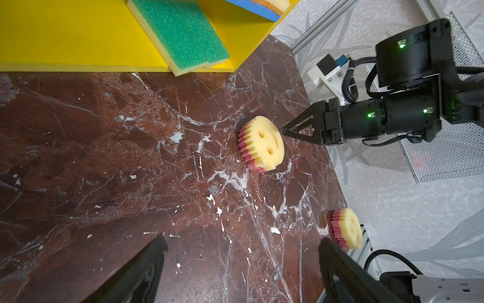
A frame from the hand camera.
Q: Measure how far the rectangular sponge at x=177, y=26 sits above or below the gripper's centerline in the wrist view.
A: 13.3 centimeters up in the tool frame.
Q: What's the approach distance from the fingertips to the rectangular sponge at x=177, y=26?
A: 27.6 centimeters or so.
Q: The round jagged sponge at x=261, y=144 is on the left or the right of the end effector?
A: right
Q: Is the target, the rectangular sponge at x=177, y=26, left or right of where the fingers are?
A: left
Q: Please estimate how far the round jagged sponge at x=261, y=144 lies ahead of the gripper tips along its pointing axis.
A: About 23.4 centimeters along the axis.
